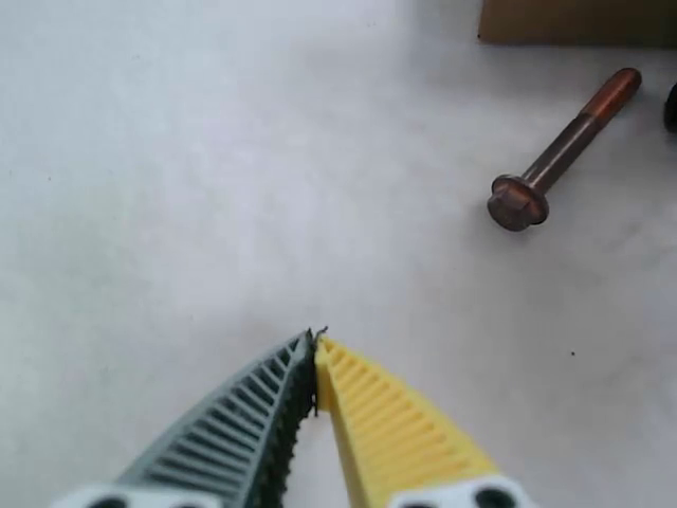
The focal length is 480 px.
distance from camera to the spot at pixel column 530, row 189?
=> Somewhere near 5.5 inches.
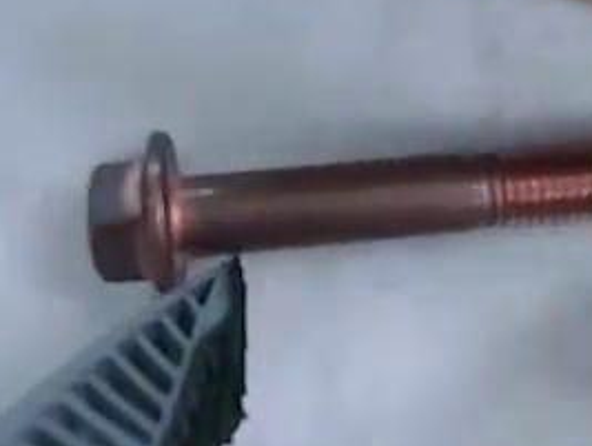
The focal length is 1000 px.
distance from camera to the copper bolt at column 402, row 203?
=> Somewhere near 6.0 inches.
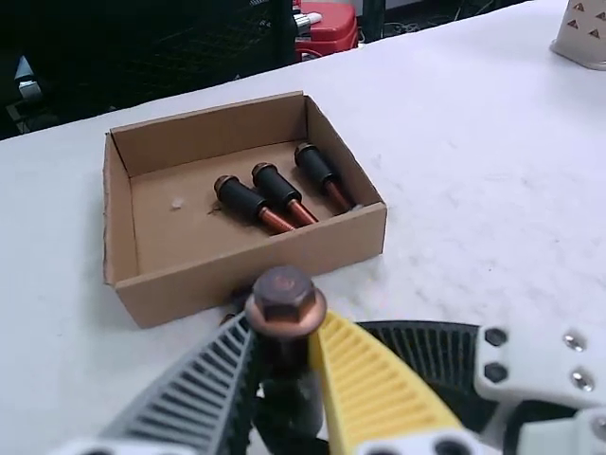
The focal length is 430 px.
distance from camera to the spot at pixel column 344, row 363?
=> Somewhere near 3.9 inches.
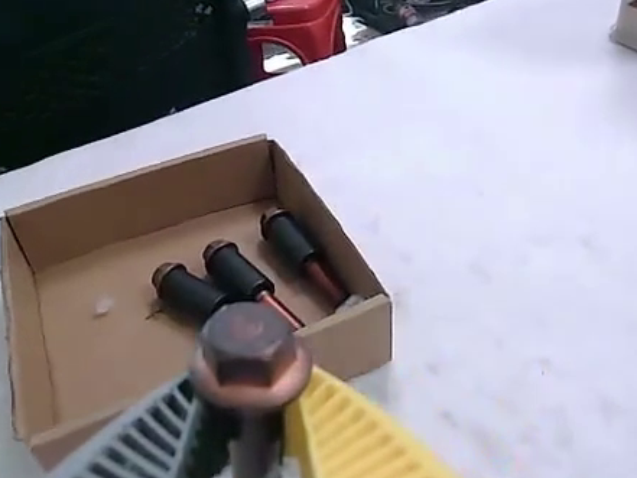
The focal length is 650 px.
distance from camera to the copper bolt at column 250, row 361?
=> Somewhere near 4.2 inches.
